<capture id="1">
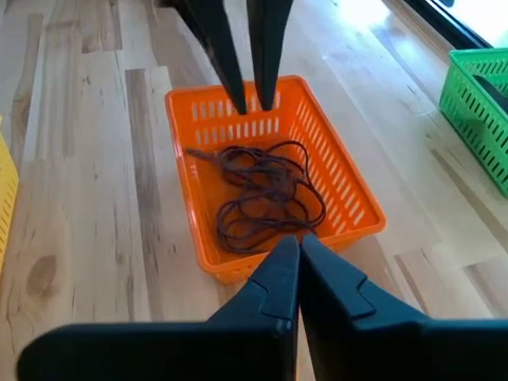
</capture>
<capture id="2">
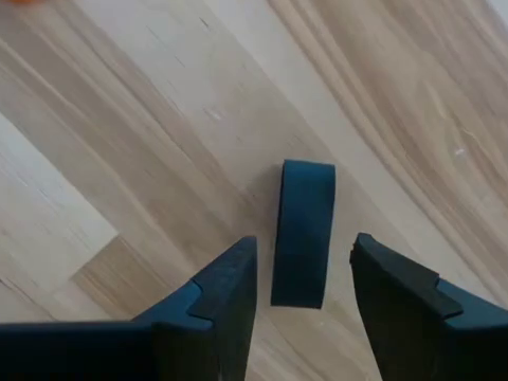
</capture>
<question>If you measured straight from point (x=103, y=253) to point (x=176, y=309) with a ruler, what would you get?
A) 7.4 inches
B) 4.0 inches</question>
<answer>B</answer>
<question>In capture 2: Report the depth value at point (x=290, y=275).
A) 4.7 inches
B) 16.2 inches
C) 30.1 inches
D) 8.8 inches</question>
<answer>A</answer>
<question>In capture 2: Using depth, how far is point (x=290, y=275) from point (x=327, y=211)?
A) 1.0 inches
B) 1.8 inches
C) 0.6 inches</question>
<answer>A</answer>
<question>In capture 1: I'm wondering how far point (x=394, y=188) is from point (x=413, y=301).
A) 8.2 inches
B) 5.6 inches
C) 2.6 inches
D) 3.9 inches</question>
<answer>D</answer>
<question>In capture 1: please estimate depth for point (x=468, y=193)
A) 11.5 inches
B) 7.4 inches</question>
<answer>A</answer>
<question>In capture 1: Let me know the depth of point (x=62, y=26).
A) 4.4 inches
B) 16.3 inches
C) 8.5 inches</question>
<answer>B</answer>
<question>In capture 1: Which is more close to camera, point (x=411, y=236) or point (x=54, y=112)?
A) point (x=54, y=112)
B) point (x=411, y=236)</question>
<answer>B</answer>
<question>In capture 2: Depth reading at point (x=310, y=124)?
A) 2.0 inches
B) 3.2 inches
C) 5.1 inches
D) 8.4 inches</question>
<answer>C</answer>
